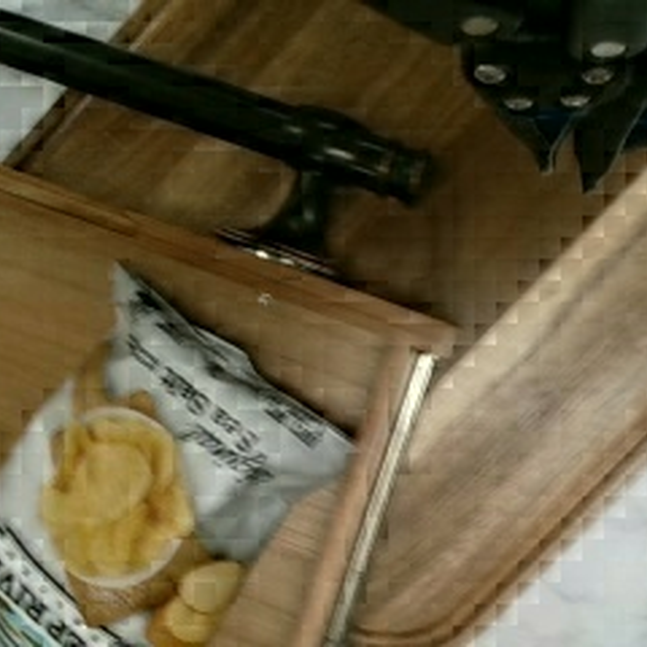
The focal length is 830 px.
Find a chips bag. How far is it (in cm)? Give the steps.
Location: (171, 454)
Edge pixels: (23, 441), (236, 592)
Size in pixels = sqrt((236 - 23)^2 + (592 - 441)^2) = 261 px
Actual size: about 11.3 cm
Distance = focal length * actual size / size in pixels = 830 * 11.3 / 261 = 35.9 cm
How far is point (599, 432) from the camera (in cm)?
37.2
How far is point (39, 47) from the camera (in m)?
0.338
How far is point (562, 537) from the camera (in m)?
0.371
